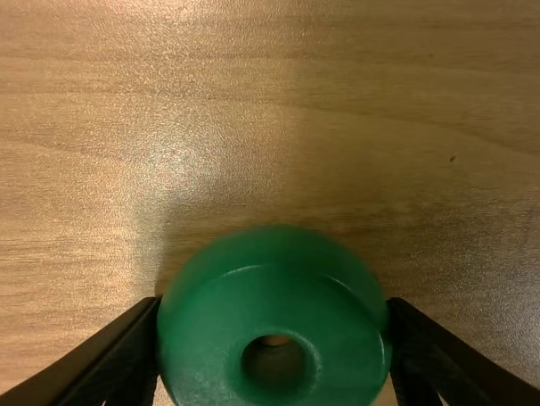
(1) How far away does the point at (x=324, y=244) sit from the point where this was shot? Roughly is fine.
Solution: 0.08 meters
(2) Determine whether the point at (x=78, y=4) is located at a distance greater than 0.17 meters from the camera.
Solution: no
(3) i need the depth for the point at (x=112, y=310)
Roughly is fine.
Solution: 0.10 meters
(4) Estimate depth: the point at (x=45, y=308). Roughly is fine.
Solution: 0.10 meters
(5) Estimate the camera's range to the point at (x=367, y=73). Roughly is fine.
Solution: 0.08 meters
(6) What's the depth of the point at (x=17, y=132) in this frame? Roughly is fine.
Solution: 0.08 meters
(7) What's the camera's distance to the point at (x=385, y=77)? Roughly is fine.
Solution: 0.08 meters
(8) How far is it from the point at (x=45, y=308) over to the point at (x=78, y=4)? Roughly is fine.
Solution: 0.08 meters
